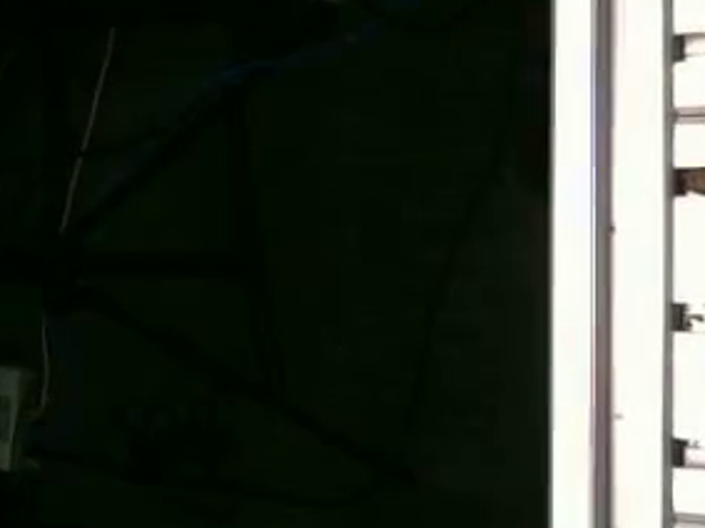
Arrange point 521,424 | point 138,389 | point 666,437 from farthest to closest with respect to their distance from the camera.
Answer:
1. point 138,389
2. point 521,424
3. point 666,437

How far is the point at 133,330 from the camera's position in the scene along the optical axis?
1.28 m

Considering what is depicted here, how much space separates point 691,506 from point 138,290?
3.555 feet

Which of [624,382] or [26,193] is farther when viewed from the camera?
[26,193]

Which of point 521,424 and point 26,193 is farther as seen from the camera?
point 26,193

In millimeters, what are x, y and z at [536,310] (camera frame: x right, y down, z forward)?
(195, 49, 1031)

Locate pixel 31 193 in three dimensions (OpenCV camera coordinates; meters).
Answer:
(-0.425, -0.096, 1.375)

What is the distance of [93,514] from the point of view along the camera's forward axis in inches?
51.89

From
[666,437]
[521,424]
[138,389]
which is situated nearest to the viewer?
[666,437]

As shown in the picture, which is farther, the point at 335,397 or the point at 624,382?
the point at 335,397

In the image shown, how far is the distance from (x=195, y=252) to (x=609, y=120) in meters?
1.01

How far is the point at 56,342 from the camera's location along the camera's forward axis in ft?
4.39

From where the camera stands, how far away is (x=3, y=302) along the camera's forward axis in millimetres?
1378

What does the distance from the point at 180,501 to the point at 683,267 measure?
1.08 metres

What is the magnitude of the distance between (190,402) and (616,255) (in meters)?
1.03

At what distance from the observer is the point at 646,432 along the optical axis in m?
0.26

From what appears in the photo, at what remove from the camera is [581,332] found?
267mm

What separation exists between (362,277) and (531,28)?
1.103ft

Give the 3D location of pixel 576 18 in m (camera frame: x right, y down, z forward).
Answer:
(0.063, -0.069, 0.269)

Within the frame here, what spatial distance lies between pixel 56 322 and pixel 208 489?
0.30 metres

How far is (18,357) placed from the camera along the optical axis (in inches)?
53.77

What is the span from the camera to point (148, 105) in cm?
128.4

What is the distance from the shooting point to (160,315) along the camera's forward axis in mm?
1264
